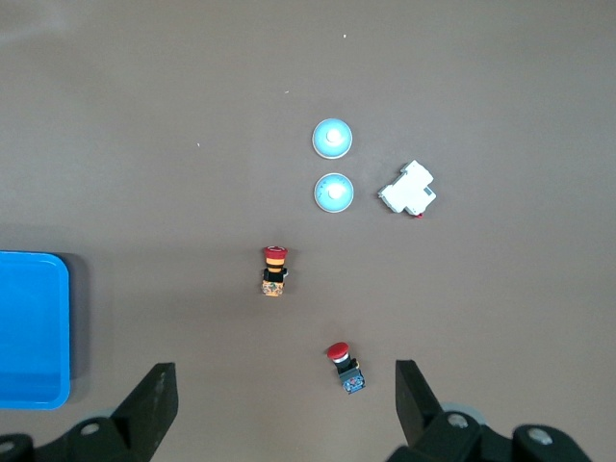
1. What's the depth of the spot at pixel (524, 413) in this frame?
Roughly 651 mm from the viewpoint.
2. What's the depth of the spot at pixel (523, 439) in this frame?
Roughly 95 mm from the viewpoint.
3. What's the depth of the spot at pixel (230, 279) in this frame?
Roughly 628 mm from the viewpoint.
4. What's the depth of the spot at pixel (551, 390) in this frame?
Roughly 647 mm from the viewpoint.
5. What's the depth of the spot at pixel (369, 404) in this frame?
Roughly 649 mm from the viewpoint.
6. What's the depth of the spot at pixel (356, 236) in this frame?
Roughly 623 mm from the viewpoint.
